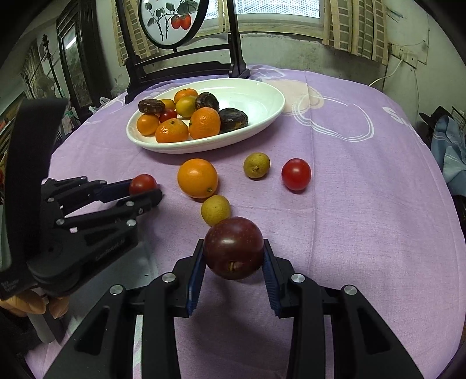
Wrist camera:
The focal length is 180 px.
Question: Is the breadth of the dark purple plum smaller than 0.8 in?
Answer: no

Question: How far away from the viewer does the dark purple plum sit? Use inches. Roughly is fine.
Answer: 4 in

